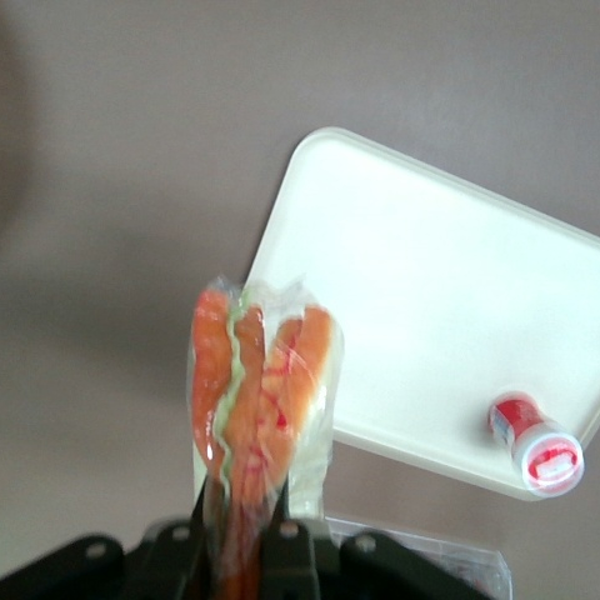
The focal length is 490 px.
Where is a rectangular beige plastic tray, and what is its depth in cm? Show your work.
Location: (466, 296)
Edges: (387, 456), (497, 195)
Span in pixels = √((497 − 387)² + (456 − 195)²) = 283 px
Real span ≈ 27.6 cm
Distance = focal length × real span / span in pixels = 490 × 27.6 / 283 = 47.8 cm
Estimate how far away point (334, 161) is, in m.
0.416
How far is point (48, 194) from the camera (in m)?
0.418
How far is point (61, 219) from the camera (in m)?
0.425
